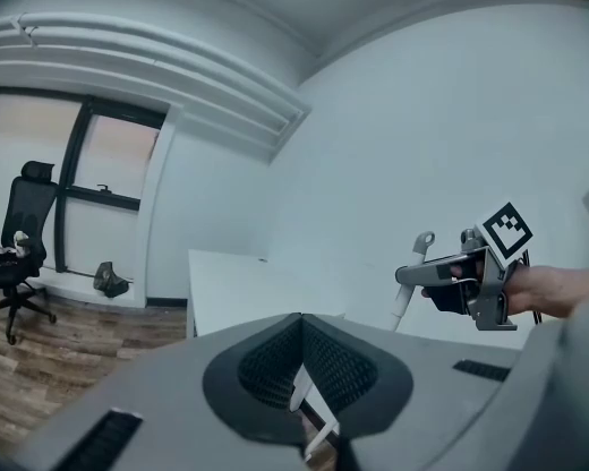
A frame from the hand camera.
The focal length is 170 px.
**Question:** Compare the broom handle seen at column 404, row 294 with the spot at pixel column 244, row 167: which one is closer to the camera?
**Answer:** The broom handle seen at column 404, row 294 is in front.

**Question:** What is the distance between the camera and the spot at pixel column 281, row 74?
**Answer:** The depth is 137.1 cm.

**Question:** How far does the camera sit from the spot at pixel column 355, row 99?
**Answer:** Somewhere near 87.1 cm.

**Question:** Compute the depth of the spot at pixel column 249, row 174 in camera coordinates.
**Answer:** I'd say 159.9 cm.

